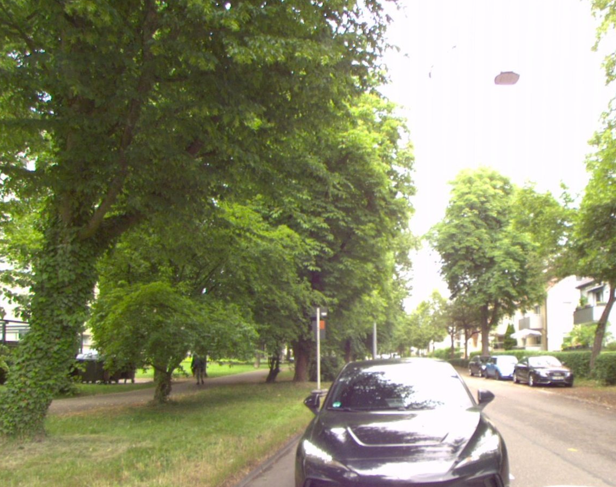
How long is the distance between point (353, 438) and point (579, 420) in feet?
29.2

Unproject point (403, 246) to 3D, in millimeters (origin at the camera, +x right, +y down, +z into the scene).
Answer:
(9868, 309, 49673)

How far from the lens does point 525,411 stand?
39.5 ft

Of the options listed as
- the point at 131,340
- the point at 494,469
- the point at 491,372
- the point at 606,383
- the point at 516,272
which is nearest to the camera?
the point at 494,469

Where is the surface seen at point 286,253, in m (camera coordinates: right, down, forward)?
(-0.51, 0.34, 14.67)

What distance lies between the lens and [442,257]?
39801 mm

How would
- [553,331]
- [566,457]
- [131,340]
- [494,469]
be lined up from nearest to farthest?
[494,469] < [566,457] < [131,340] < [553,331]

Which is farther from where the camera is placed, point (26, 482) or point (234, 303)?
point (234, 303)

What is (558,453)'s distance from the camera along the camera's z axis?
22.5ft

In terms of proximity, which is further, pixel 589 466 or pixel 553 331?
pixel 553 331

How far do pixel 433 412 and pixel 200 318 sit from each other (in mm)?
7787

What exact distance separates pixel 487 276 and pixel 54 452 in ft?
110

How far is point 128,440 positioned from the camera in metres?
8.33

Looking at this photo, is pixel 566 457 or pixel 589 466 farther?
pixel 566 457

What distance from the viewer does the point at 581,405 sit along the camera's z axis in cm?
1276

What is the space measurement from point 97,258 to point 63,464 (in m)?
2.74

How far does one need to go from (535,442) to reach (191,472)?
5.82 metres

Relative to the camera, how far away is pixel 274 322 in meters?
15.5

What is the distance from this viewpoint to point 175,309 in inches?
427

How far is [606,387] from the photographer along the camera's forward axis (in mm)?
18090

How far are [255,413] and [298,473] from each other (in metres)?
9.13

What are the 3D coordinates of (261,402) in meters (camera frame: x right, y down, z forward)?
(-1.38, 4.86, 14.86)

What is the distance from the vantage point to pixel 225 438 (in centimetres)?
839
